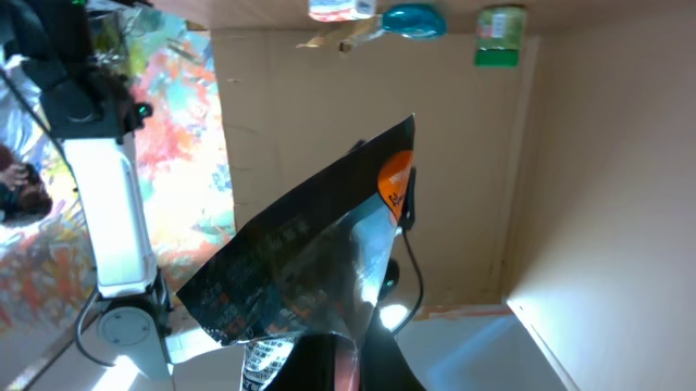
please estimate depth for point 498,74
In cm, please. 86.7 cm from the camera.
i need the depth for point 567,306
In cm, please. Somewhere near 78.0 cm.
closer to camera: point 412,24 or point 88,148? Should be point 88,148.
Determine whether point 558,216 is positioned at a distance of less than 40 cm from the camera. No
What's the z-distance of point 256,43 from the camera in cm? Point 256,43 sits about 80.2 cm away.
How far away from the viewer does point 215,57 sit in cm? Depth: 80.3 cm.
